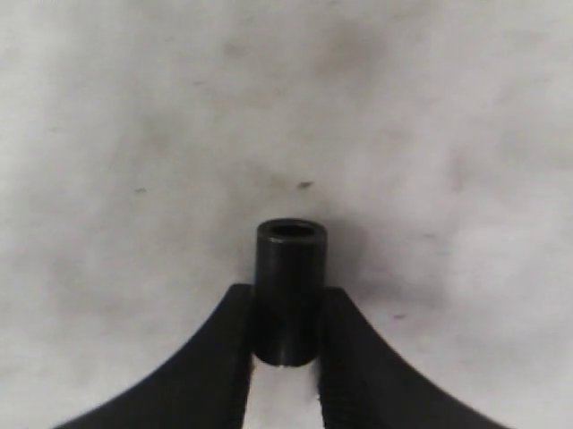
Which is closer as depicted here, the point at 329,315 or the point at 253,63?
the point at 329,315

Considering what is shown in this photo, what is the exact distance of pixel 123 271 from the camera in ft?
0.414

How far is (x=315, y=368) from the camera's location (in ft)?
0.431

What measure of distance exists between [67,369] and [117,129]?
0.233 feet

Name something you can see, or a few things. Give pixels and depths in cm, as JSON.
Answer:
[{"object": "short black metal sleeve", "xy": [293, 259], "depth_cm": 10.1}]

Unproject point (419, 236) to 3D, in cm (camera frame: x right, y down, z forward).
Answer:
(3.8, 1.2, 12.8)

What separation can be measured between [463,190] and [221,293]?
0.075 meters

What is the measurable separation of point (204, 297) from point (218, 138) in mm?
46

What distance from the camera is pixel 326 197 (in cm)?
12.6

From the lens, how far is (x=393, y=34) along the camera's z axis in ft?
0.391

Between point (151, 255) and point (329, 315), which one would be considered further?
point (151, 255)

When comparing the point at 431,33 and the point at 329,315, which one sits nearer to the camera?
the point at 329,315

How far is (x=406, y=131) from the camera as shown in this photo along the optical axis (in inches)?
4.86

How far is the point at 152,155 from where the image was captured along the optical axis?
0.122 metres

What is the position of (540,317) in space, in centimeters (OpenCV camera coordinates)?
(7.5, 3.7, 13.3)

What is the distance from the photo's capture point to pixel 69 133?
0.121 m

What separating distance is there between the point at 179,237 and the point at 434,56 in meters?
0.086

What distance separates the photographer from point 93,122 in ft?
0.395
